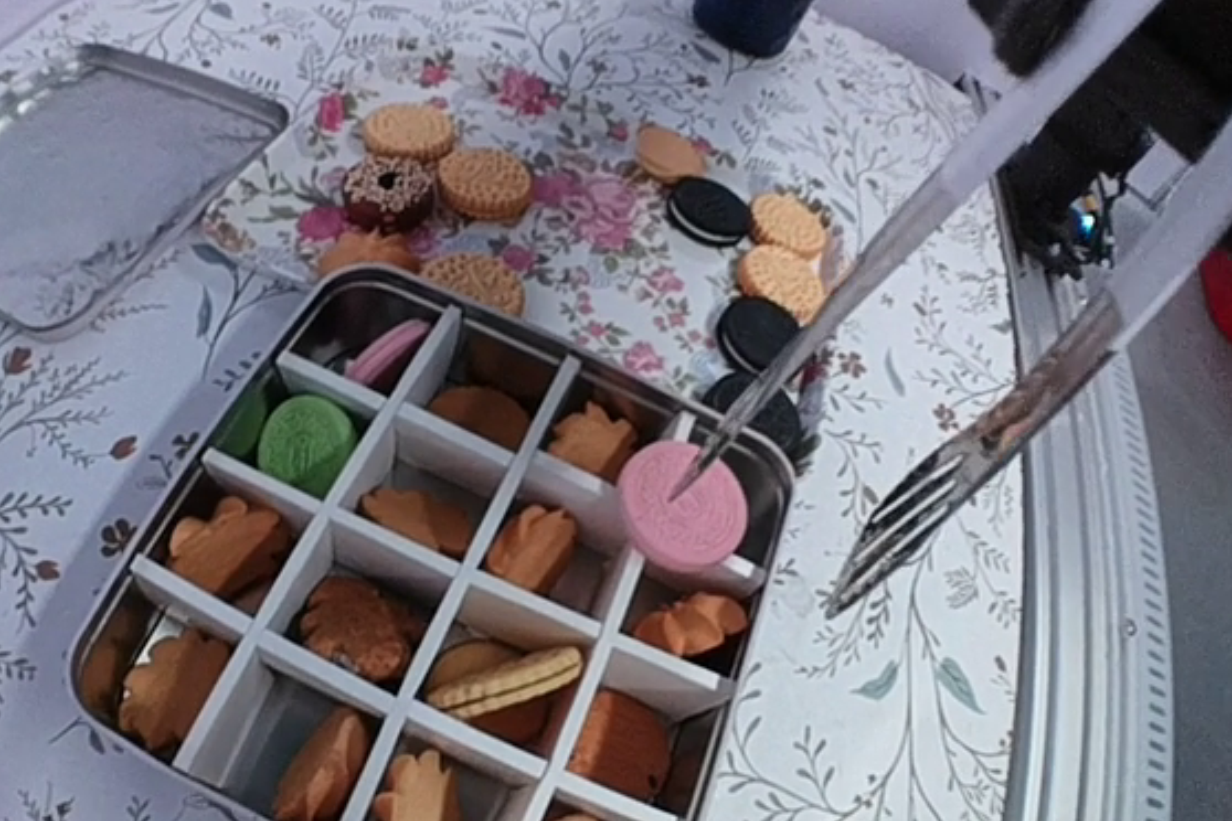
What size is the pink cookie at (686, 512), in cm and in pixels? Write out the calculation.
True span ≈ 4.4 cm
Edges: (652, 444), (712, 565)
Span in pixels = √((712 - 652)² + (565 - 444)²) = 135 px
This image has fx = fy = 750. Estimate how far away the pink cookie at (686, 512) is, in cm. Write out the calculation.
Distance from the camera = focal length × true span / span in pixels = 750 × 4.4 / 135 = 24.4 cm
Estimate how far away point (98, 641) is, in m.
0.19
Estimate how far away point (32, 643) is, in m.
0.22
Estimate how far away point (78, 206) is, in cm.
30.9
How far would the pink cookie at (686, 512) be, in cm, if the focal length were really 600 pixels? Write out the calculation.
Distance from the camera = focal length × true span / span in pixels = 600 × 4.4 / 135 = 19.6 cm
